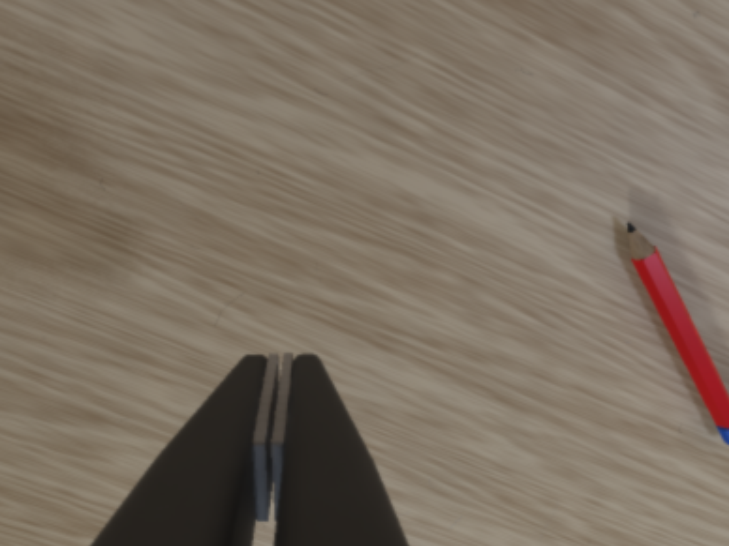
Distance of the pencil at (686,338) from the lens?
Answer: 0.213 metres
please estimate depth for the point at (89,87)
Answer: 0.175 metres
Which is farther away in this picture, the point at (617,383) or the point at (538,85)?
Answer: The point at (617,383)
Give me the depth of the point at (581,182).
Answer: 0.199 metres
